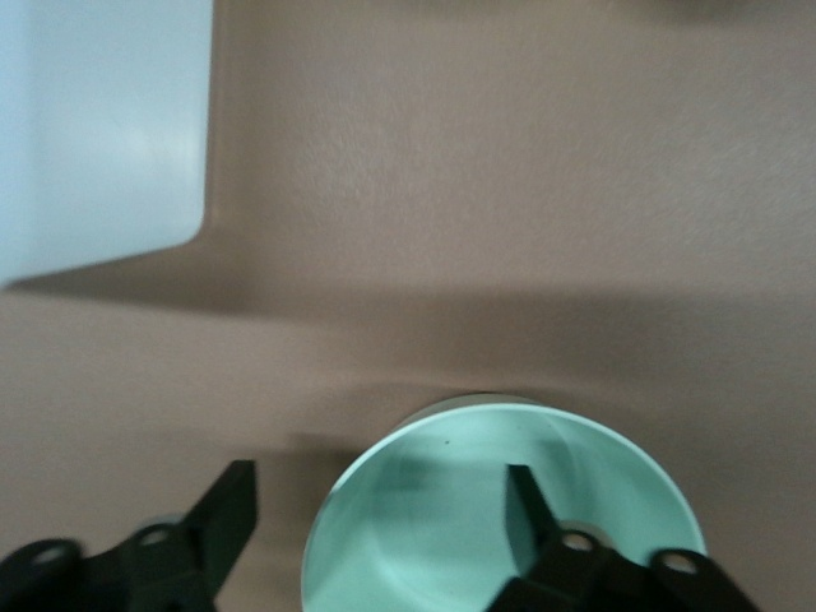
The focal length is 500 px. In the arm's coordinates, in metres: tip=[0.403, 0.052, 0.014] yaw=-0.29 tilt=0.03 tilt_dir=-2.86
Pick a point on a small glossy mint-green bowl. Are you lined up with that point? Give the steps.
Small glossy mint-green bowl: at (409, 536)
Spot straight below the gripper: (386, 471)
Offset right in the picture ≈ 0.008 m
Offset up in the picture ≈ -0.027 m
Picture right, in the arm's axes = (cos(yaw), sin(yaw)) = (cos(-0.29), sin(-0.29)) = (0.958, -0.286)
Picture up, in the arm's axes = (-sin(yaw), cos(yaw)) = (0.286, 0.958)
Move = offset right × picture right + offset up × picture up = 0.008 × (0.958, -0.286) + (-0.027) × (0.286, 0.958) = (0.000, -0.028) m
Goal = tip + move = (0.403, 0.052) + (0.000, -0.028) = (0.403, 0.024) m
Distance to move = √(0.000² + (-0.028)²) = 0.028 m
Lined up (within 0.02 m)? 0.028 ≥ 0.02, so no
